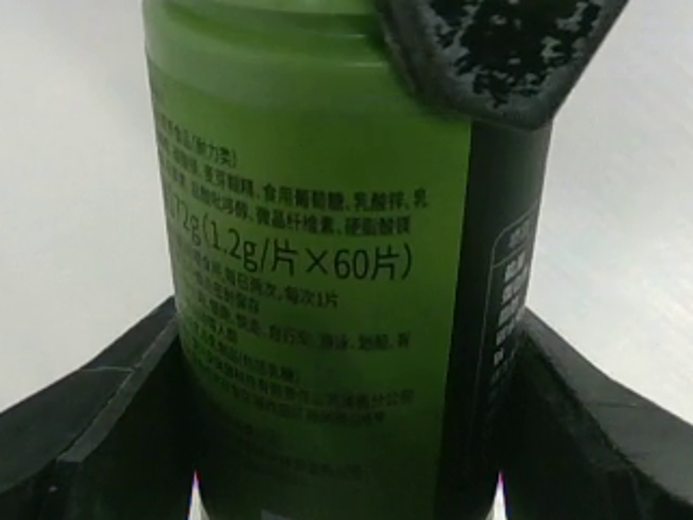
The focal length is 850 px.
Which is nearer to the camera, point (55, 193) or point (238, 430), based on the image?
point (238, 430)

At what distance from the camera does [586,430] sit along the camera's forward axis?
9.3 cm

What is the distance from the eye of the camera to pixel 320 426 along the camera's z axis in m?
0.10

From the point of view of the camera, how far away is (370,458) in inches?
4.13

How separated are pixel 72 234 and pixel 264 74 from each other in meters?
0.23

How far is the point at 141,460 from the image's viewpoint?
0.10m

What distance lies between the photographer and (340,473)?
4.18 inches

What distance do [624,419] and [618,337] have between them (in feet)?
0.56

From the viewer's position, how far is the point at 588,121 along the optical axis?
0.820 ft

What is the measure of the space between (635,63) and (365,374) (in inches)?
7.21

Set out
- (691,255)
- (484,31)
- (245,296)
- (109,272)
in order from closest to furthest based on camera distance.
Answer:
(484,31)
(245,296)
(691,255)
(109,272)

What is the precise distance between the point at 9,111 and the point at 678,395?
0.798 ft

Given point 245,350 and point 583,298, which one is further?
point 583,298

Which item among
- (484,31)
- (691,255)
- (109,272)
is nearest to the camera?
(484,31)

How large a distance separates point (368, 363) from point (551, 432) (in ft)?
0.08

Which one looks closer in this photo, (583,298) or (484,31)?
(484,31)

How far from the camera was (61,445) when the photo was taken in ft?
0.28

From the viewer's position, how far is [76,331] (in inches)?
11.86

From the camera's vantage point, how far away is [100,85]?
0.29m

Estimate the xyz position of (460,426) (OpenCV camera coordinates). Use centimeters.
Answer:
(1.4, 2.1, 10.8)

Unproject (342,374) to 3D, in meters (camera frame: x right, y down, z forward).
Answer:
(-0.001, 0.013, 0.098)

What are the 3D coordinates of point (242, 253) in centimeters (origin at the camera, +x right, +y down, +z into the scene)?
(-1.1, -0.1, 9.3)

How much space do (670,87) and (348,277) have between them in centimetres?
18.7
